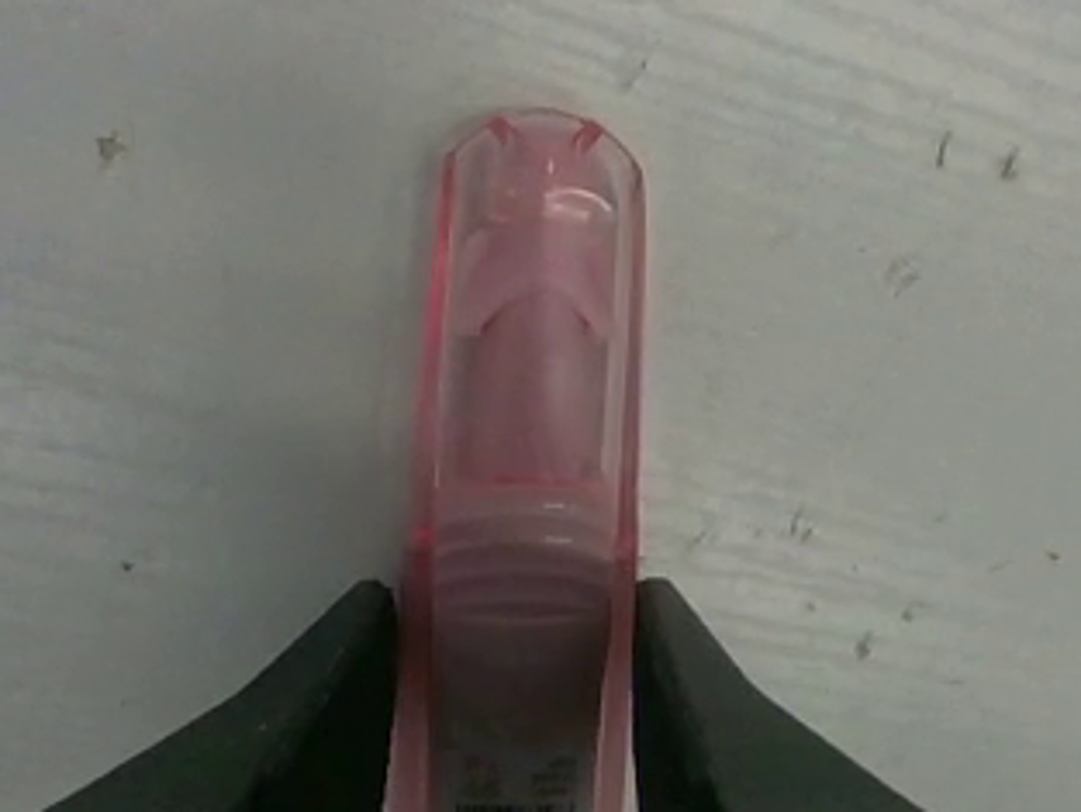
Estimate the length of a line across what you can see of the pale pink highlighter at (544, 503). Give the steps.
True span: about 2.5 cm
Edges: (413, 495), (637, 510)
Apparent span = sqrt((637 - 413)^2 + (510 - 495)^2) = 225 px
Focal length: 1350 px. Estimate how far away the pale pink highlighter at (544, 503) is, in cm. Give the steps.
Distance from the camera = focal length * true span / apparent span = 1350 * 2.5 / 225 = 15.0 cm
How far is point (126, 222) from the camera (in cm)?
13.5
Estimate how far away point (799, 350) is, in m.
0.150
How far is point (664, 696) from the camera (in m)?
0.110
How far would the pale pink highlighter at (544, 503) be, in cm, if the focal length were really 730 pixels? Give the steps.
Distance from the camera = focal length * true span / apparent span = 730 * 2.5 / 225 = 8.1 cm
